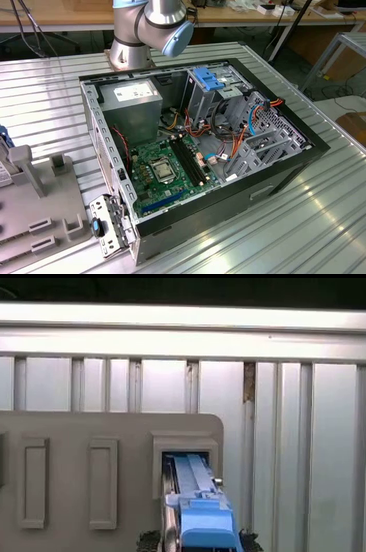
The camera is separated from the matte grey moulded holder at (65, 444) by 272 mm.
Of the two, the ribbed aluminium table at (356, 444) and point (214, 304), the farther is point (214, 304).
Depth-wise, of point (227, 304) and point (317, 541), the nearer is point (317, 541).
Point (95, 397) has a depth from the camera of 280 mm.
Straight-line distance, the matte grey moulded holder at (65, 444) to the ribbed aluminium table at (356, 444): 201 mm.
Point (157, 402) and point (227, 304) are 872 mm apart.
